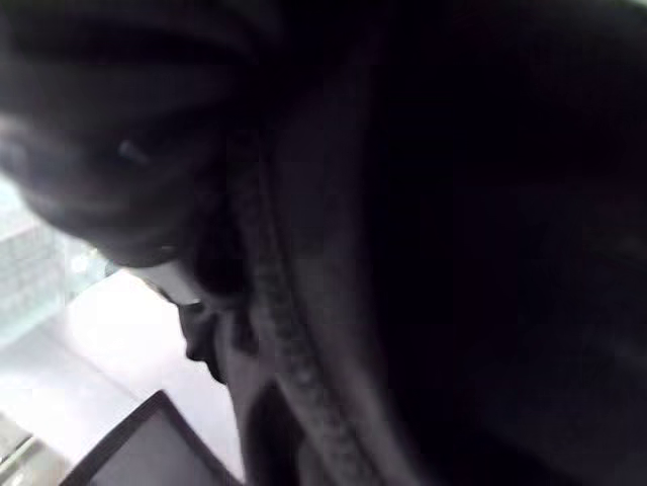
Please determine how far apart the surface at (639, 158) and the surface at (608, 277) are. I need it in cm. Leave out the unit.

3.7

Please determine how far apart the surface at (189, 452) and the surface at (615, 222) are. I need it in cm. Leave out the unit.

68.5

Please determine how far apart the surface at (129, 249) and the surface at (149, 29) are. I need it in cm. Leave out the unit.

5.3

